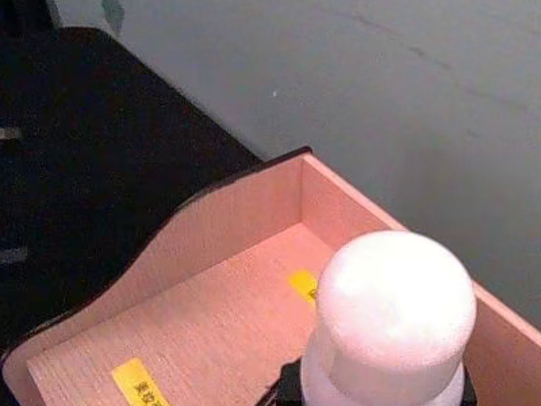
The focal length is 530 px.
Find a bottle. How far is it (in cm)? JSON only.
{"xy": [395, 297], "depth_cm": 11.2}
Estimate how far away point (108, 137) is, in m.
0.543
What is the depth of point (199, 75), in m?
0.578
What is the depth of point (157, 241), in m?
0.274
